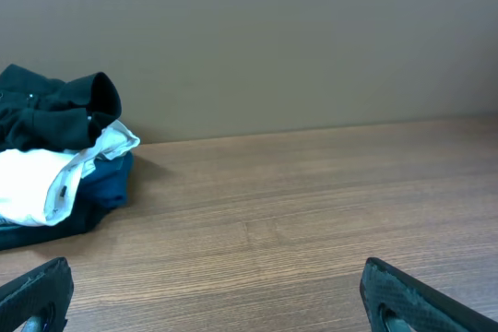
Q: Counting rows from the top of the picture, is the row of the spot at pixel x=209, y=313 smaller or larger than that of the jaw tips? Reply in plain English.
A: The row number is larger for the spot at pixel x=209, y=313.
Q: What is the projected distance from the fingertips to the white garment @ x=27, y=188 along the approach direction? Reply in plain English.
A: For the fingertips to be even with the white garment @ x=27, y=188, the arm must advance 20.0 centimetres.
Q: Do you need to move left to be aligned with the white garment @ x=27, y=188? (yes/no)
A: Yes.
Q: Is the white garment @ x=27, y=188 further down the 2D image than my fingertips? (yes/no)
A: No.
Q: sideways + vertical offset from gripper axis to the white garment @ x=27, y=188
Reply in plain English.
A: The in-plane displacement from the gripper axis to the white garment @ x=27, y=188 amounts to 20.3 centimetres to the left and 8.6 centimetres down.
